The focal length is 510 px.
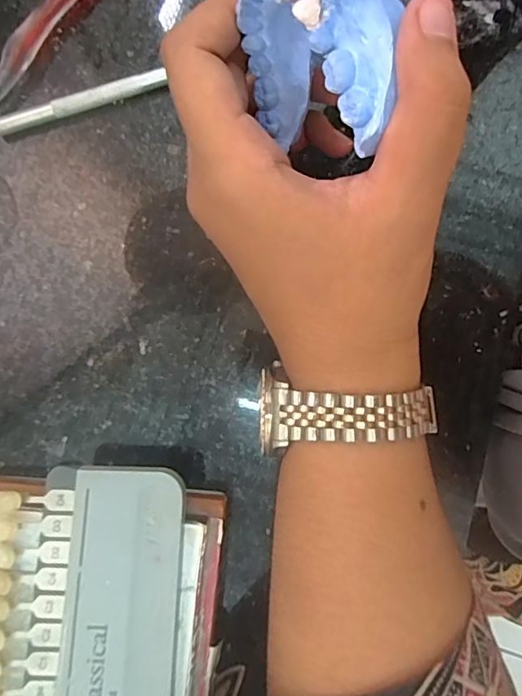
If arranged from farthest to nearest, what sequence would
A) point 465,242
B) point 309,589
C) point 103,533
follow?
point 465,242 > point 103,533 > point 309,589

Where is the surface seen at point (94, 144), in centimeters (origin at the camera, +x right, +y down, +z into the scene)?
(-7.6, -9.4, 22.4)

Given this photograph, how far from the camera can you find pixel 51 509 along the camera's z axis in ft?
0.647

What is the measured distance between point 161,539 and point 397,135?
0.512 feet

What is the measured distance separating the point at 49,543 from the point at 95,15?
0.743 ft

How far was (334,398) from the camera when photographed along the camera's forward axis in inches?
6.23

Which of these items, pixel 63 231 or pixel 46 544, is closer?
pixel 46 544

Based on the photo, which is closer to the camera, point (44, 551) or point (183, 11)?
point (44, 551)

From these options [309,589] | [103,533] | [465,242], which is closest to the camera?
[309,589]

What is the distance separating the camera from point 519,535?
23.3cm

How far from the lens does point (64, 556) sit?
19.8 cm

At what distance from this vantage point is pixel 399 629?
6.02 inches

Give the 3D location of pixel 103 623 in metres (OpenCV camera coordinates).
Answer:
(-0.052, 0.089, 0.195)

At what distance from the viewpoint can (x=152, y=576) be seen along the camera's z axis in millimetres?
194

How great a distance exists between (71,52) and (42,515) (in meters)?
0.199

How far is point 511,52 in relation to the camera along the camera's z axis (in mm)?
214

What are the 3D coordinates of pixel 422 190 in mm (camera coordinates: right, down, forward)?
(41, -41, 122)

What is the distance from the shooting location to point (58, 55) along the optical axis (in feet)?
0.736

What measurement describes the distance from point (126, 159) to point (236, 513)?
159mm

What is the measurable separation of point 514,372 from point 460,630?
4.86 inches

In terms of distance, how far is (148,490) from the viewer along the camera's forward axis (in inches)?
7.61

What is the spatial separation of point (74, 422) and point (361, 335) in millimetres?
132

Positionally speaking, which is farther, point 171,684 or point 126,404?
point 126,404
